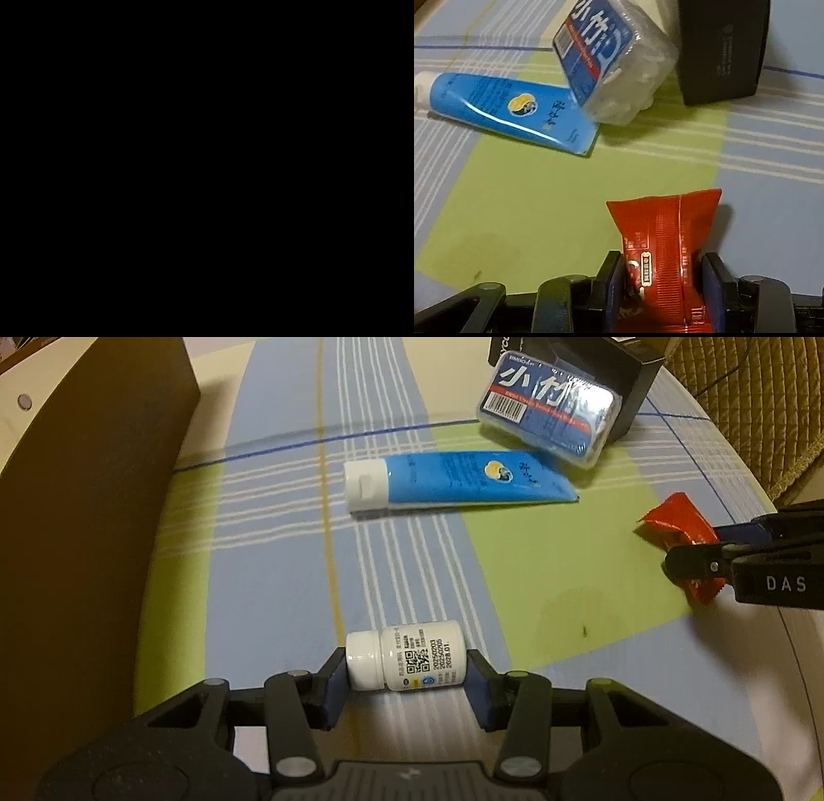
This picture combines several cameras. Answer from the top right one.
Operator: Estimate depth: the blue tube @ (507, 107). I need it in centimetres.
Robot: Around 22.1 centimetres.
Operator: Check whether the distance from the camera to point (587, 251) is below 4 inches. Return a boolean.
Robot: False
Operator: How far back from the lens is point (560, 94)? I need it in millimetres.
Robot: Around 227 millimetres.
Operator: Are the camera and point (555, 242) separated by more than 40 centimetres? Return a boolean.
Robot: False
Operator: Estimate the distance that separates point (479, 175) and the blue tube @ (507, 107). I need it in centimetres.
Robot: Around 4.2 centimetres.
